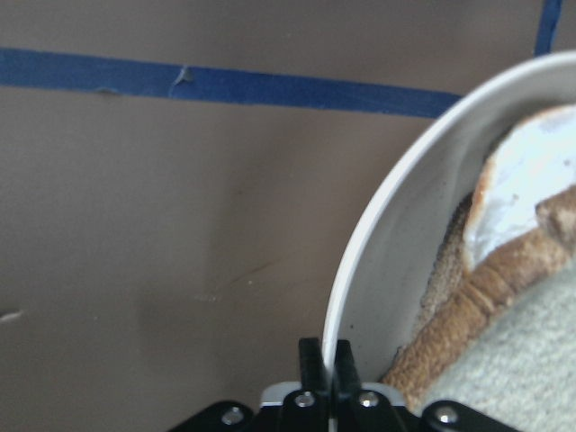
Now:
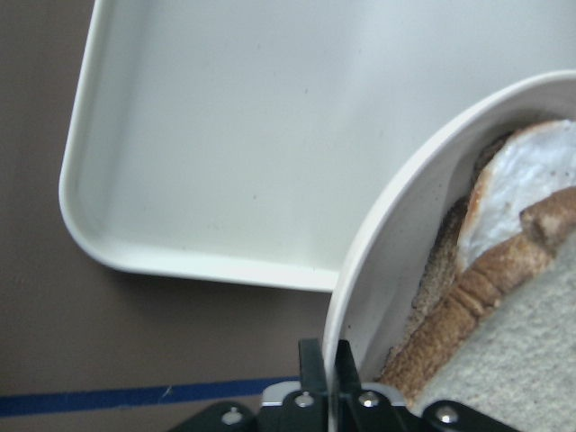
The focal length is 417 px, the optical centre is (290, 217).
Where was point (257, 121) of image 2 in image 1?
out of view
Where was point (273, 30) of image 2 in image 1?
out of view
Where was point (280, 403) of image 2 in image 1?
on the gripper
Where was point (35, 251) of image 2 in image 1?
out of view
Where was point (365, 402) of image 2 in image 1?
on the gripper
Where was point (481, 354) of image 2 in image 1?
moved
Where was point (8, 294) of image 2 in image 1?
out of view
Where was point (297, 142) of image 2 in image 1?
out of view
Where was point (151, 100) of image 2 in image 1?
out of view
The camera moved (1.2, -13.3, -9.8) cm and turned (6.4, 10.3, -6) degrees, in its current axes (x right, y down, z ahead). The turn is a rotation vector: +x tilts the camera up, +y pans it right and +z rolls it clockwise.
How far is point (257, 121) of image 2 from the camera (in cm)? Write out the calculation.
Same point in image 1: out of view, so can't triangulate
Depth ≈ 21.4 cm
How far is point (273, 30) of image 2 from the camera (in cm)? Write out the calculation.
Same point in image 1: out of view, so can't triangulate
Depth ≈ 20.9 cm
